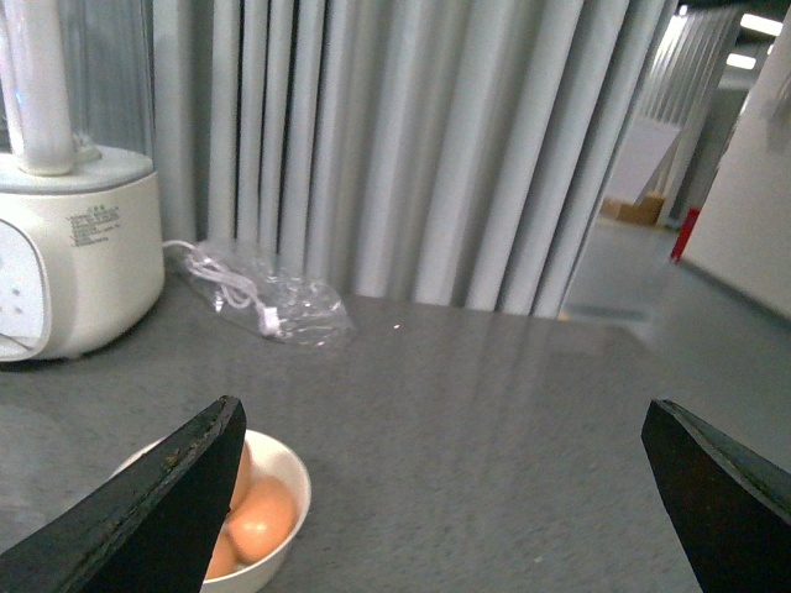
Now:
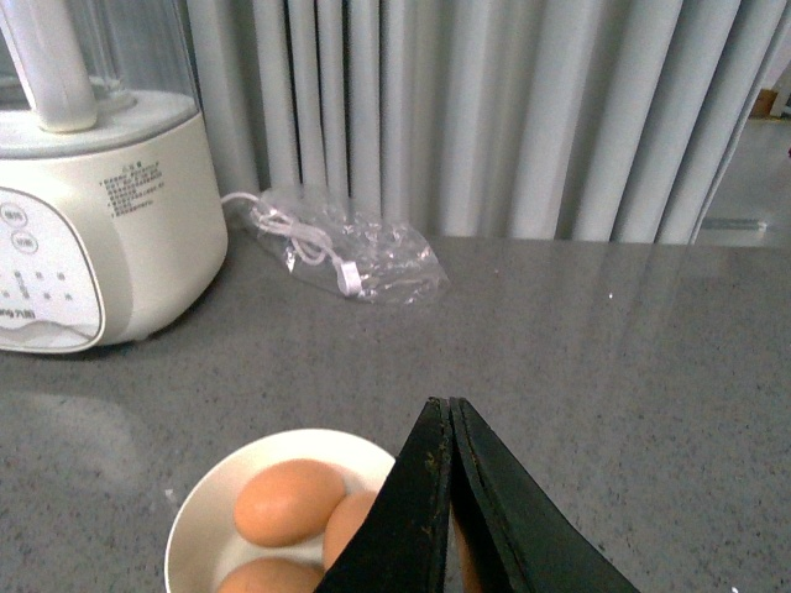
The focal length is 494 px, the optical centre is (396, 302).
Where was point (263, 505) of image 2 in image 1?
hidden
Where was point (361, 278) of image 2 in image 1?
[279, 321]
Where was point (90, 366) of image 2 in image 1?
[23, 377]
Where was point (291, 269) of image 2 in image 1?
[218, 311]
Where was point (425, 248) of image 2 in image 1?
[337, 302]
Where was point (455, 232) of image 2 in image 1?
[366, 293]
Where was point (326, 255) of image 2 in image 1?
[251, 301]
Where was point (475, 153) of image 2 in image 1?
[386, 229]
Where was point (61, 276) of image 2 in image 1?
[16, 292]
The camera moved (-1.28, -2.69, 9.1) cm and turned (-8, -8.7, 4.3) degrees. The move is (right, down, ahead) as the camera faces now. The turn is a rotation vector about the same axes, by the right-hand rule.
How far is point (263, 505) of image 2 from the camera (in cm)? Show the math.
Same point in image 1: hidden, so can't triangulate
Depth by eye ≈ 24.5 cm
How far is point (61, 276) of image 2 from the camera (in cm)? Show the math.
Same point in image 1: (16, 292)
Lens distortion: small
Corrected for the turn = (16, 292) rotated by (8, 8.7, -4.3) degrees = (119, 250)
Shift in x = 119 − 61 = 58 px
Pixels from centre = 119 − 396 = -277 px
Depth = (focal length × move right − pixels from centre × move ahead) ÷ shift = (494 × (-1.28) − (-277) × 9.1) ÷ 58 = (-632.32 − (-2520.7)) ÷ 58 = 1888.38 ÷ 58 = 32.6 cm
